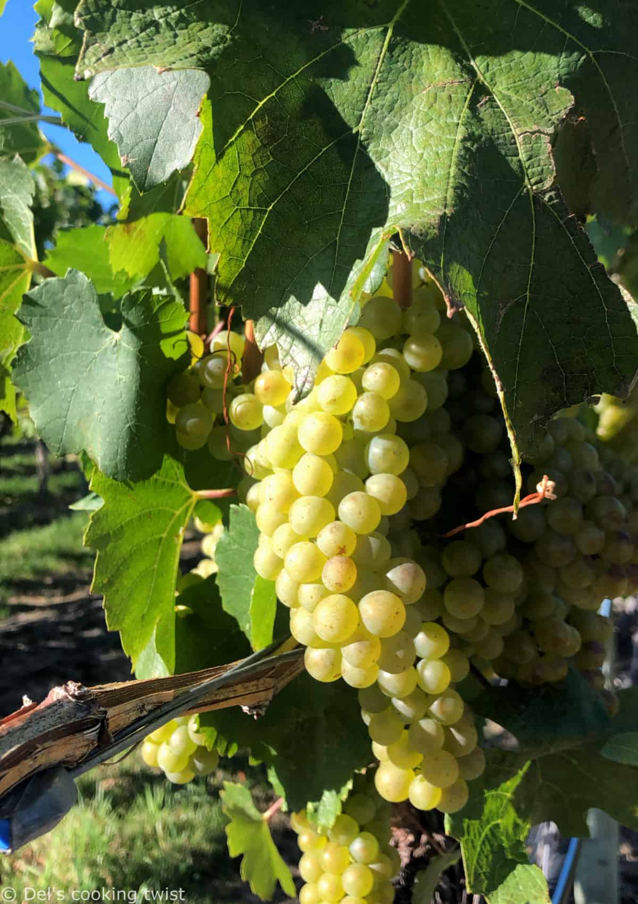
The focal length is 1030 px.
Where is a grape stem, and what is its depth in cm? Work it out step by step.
Location: (528, 500)
Edge pixels: (440, 536), (555, 486)
Apparent span = sqrt((555 - 440)**2 + (536 - 486)**2) = 125 px
Actual span ~ 4.2 cm
Distance from the camera = focal length * actual span / apparent span = 1030 * 4.2 / 125 = 34.6 cm
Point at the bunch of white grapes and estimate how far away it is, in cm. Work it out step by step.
Location: (179, 750)
Edge pixels: (147, 737), (216, 766)
Apparent span = sqrt((216 - 147)**2 + (766 - 737)**2) = 75 px
Actual span ~ 3.0 cm
Distance from the camera = focal length * actual span / apparent span = 1030 * 3.0 / 75 = 41.2 cm
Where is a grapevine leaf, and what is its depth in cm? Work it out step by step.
Location: (100, 373)
Edge pixels: (64, 278), (140, 478)
Apparent span = sqrt((140 - 64)**2 + (478 - 278)**2) = 214 px
Actual span ~ 8.1 cm
Distance from the camera = focal length * actual span / apparent span = 1030 * 8.1 / 214 = 39.0 cm
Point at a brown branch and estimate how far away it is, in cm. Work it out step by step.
Location: (199, 287)
Edge pixels: (197, 335), (200, 217)
Apparent span = sqrt((200 - 197)**2 + (335 - 217)**2) = 118 px
Actual span ~ 5.1 cm
Distance from the camera = focal length * actual span / apparent span = 1030 * 5.1 / 118 = 44.5 cm
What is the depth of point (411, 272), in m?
0.370
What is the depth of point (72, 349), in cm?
39.4
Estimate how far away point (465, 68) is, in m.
0.306
